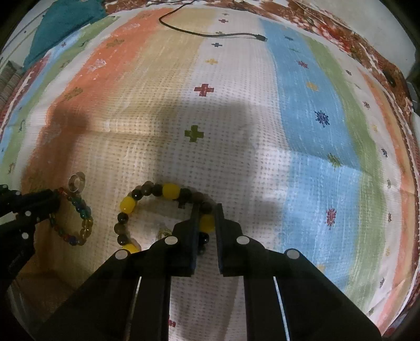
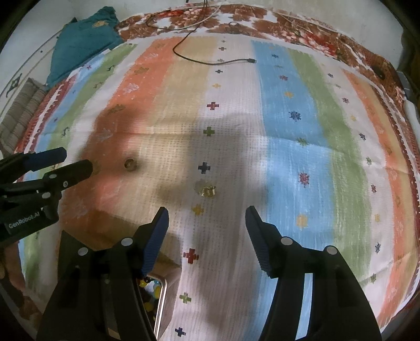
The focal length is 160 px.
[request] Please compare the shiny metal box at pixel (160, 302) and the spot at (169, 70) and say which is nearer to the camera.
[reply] The shiny metal box at pixel (160, 302)
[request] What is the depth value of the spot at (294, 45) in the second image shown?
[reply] About 37.2 centimeters
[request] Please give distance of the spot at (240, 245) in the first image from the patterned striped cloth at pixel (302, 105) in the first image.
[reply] About 17.1 centimeters
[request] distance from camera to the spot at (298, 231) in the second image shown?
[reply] About 17.6 centimeters
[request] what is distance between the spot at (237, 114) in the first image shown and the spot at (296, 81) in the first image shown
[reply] About 11.9 centimeters
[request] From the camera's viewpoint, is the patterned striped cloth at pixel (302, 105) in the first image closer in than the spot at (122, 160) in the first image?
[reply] No
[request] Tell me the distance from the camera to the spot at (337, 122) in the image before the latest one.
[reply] About 15.7 centimeters
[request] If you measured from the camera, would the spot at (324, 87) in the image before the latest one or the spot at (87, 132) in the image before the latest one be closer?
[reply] The spot at (87, 132) in the image before the latest one
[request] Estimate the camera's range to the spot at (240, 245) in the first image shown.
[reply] About 7.6 centimeters
